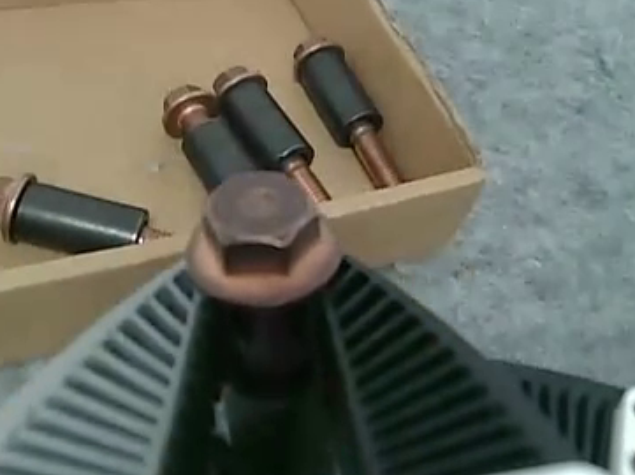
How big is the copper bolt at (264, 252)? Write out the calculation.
Real size: about 1.9 cm
Opposite edges: (209, 197), (307, 295)
Size in the image = sqrt((307 - 209)^2 + (295 - 197)^2) = 139 px
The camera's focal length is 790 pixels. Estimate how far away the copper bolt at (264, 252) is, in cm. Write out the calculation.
Distance = focal length * real size / size in the image = 790 * 1.9 / 139 = 10.8 cm
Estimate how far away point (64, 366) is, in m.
0.10
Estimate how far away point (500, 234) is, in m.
0.27
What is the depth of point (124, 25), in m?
0.31
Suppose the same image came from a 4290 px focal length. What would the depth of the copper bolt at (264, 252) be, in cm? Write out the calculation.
Distance = focal length * real size / size in the image = 4290 * 1.9 / 139 = 58.6 cm
